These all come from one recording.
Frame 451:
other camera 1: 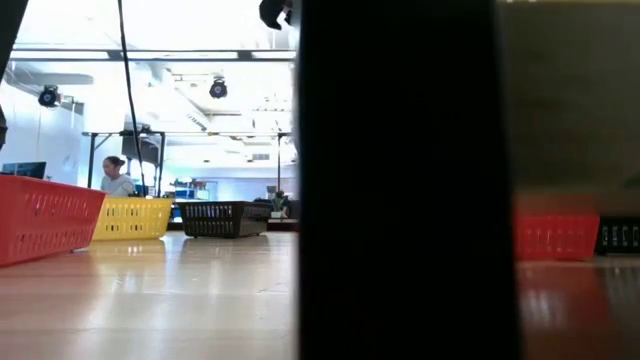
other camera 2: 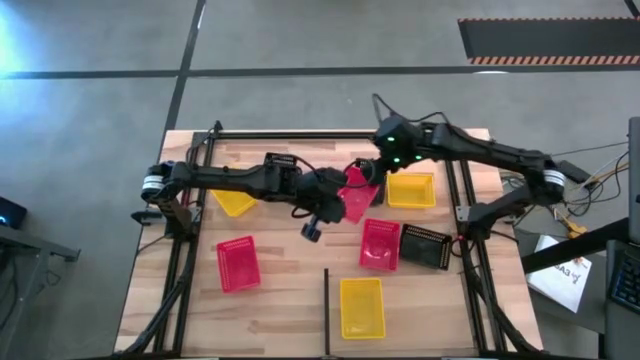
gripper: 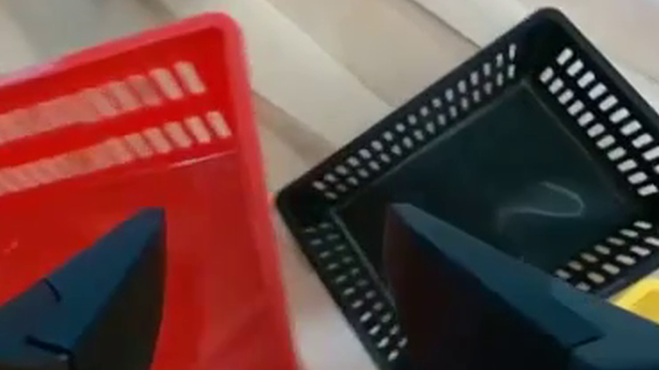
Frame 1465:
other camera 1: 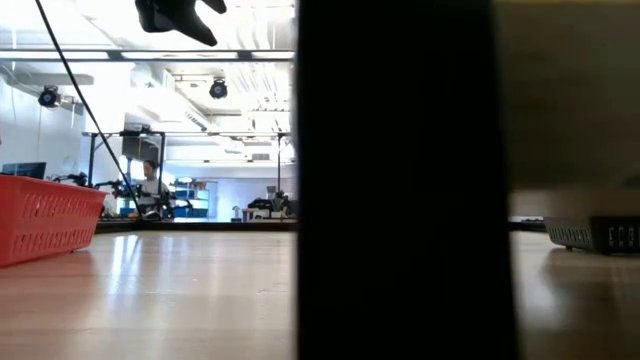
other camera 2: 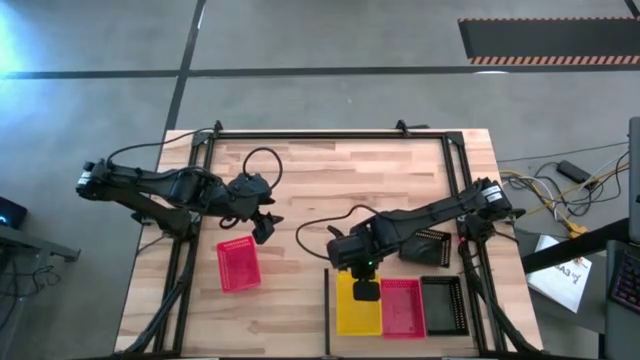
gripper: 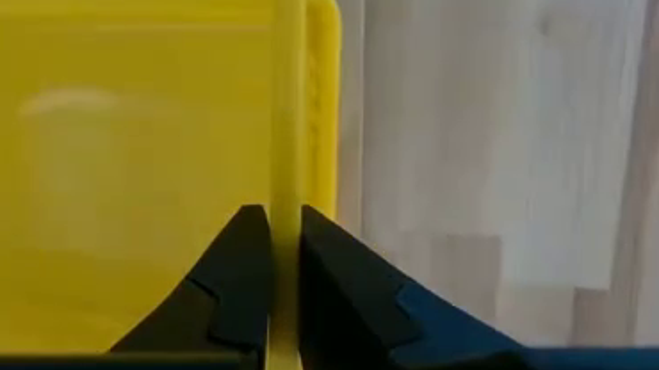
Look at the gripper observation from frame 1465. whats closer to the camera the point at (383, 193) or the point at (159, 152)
The point at (159, 152) is the nearer one.
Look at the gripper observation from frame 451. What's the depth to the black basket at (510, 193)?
The depth is 31.4 cm.
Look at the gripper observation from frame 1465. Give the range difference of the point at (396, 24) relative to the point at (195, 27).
The point at (396, 24) is farther by 8.4 cm.
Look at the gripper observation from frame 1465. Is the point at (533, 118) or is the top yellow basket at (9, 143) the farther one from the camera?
The point at (533, 118) is further away.
